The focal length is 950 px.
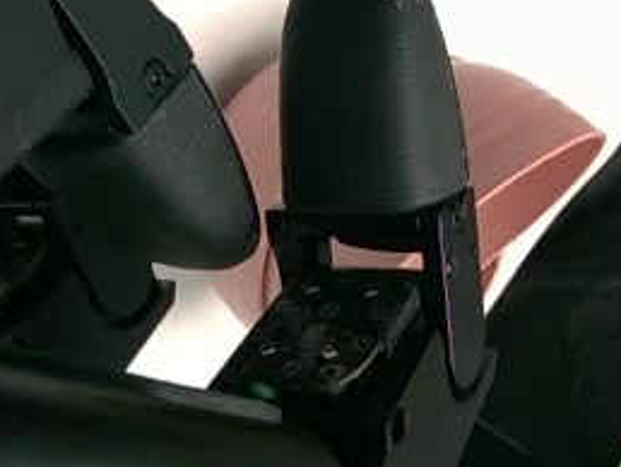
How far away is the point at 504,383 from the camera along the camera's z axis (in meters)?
0.95

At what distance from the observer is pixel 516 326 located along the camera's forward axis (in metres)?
0.93

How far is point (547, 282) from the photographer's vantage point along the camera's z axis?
899 mm

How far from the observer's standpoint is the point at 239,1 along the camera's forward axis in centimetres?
32.1

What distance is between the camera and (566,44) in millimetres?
552

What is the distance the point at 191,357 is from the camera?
0.38m
